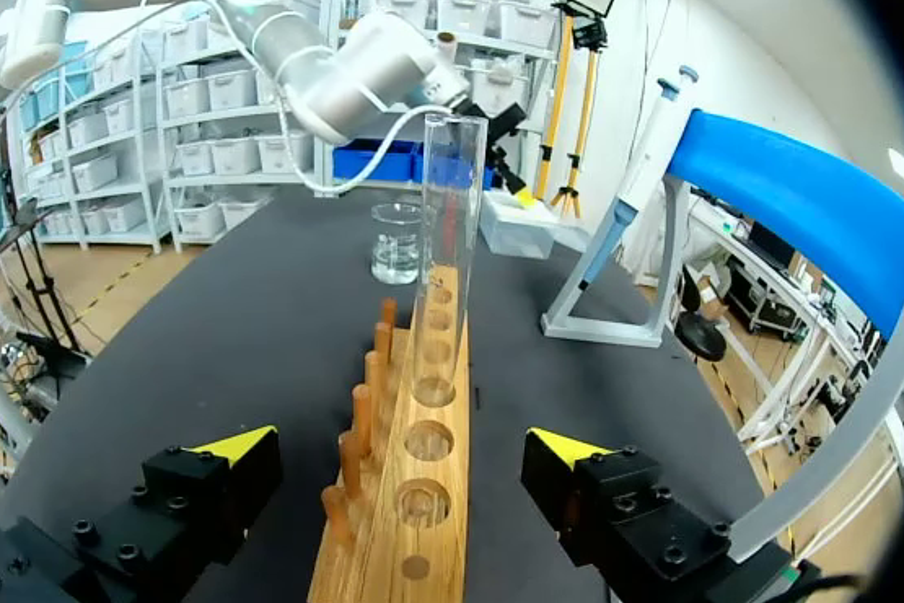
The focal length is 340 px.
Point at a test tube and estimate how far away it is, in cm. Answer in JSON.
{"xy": [453, 150], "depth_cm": 9.7}
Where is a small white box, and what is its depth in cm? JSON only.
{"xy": [236, 155], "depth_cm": 169.4}
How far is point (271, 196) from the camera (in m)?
2.14
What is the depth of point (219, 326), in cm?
32.6
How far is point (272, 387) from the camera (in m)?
0.27
